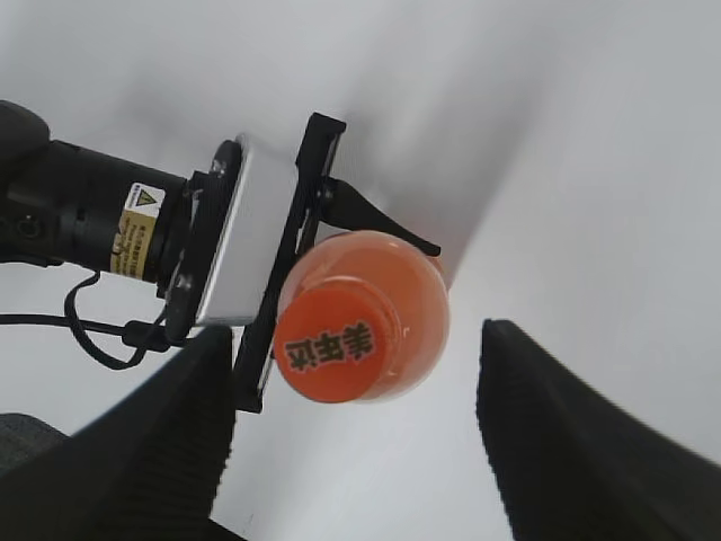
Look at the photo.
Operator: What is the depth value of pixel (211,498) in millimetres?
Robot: 106 mm.
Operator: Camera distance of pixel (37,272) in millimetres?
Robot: 414 mm.
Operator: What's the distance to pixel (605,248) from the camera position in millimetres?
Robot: 352 mm.
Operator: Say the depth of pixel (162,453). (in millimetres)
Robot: 82 mm.
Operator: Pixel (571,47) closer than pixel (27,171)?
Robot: Nope.
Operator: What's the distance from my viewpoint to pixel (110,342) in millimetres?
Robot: 404 mm.
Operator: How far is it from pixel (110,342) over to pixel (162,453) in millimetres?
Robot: 359 mm.
